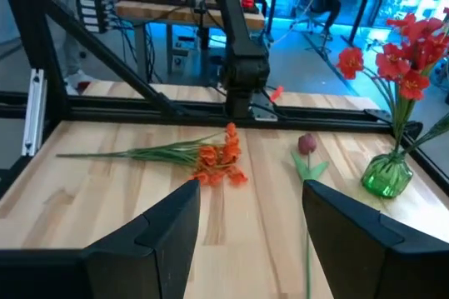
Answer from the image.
Measured against the claw, the maroon tulip lies right.
The side of the gripper that the green vase is on is the right.
Counting only the direction the gripper points, the maroon tulip is ahead of the jaw tips by 392mm.
